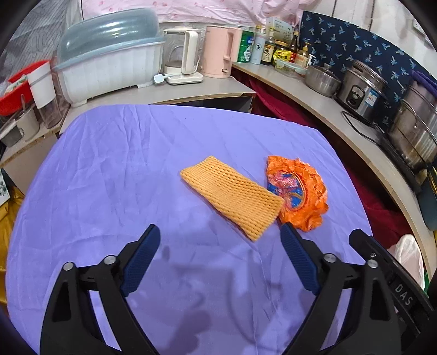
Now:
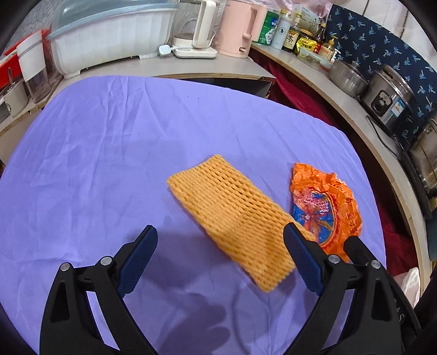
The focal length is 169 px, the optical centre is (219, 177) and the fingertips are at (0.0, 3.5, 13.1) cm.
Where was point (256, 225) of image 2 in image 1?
[242, 196]
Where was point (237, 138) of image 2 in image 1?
[224, 144]
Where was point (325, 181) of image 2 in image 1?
[291, 164]
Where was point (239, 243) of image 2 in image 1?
[230, 206]
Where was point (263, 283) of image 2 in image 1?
[251, 232]
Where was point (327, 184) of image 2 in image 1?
[292, 166]
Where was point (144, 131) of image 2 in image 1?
[158, 145]
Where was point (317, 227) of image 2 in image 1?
[289, 197]
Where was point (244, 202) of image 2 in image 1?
[231, 182]
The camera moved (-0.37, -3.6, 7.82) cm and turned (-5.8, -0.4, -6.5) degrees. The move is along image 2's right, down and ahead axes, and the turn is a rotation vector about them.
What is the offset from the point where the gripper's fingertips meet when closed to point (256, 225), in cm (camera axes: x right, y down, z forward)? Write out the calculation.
In image 1: (242, 196)
Lens distortion: small
With the camera's turn undone = (242, 196) rotated by (5.8, 0.4, 6.5) degrees = (242, 181)
Disparity in y = 181 - 225 = -44 px
Pixels from centre = 181 - 177 = 4 px
Depth = (focal length × move down - pixels from centre × move ahead) / disparity = (169 × (-3.6) - 4 × 7.82) / (-44) = (-608.4 - 31.28) / (-44) = -639.68 / (-44) = 14.5 cm
Right of the camera ≈ 3.4 cm
Down from the camera ≈ 4.4 cm
Offset = (right, down, depth) - fingertips = (3.4, 4.4, 14.5) - (0.0, 3.5, 13.1) = (3.4, 0.9, 1.4) cm
Would closing now pinch that exact spot? maybe
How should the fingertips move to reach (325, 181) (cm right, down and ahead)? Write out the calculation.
In image 1: (291, 164)
Lens distortion: too large to triangulate
Depth ≈ 16.9 cm
Right of the camera ≈ 12.4 cm
Down from the camera ≈ 0.5 cm
Offset = (right, down, depth) - fingertips = (12.4, 0.5, 16.9) - (0.0, 3.5, 13.1) = (12.4, -3.0, 3.8) cm
Would closing now pinch that exact spot? no
